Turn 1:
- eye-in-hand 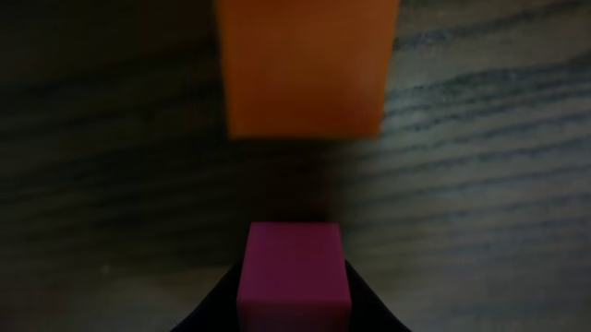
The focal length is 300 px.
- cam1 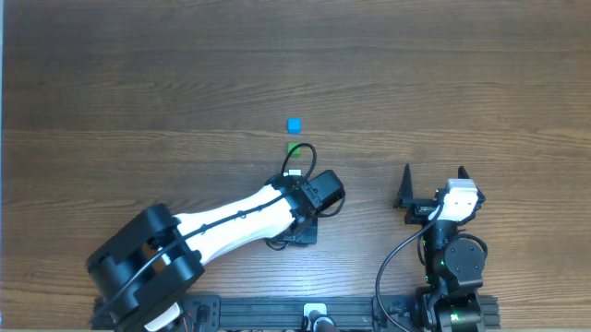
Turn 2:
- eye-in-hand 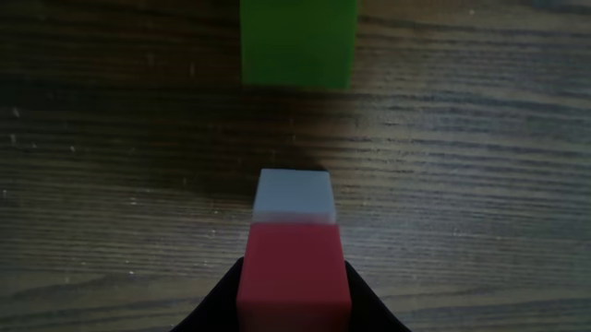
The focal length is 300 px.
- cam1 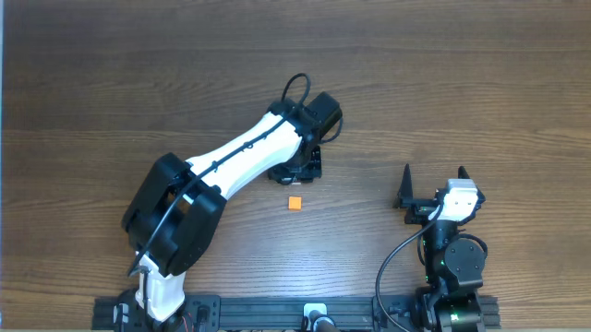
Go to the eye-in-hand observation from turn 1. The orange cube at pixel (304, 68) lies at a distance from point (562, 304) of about 5.6 inches.
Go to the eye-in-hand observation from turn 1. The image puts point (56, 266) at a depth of 4.0 inches.
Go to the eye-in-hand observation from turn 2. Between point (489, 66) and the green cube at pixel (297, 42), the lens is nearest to the green cube at pixel (297, 42).
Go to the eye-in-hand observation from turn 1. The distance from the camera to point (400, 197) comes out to 3.5 inches.
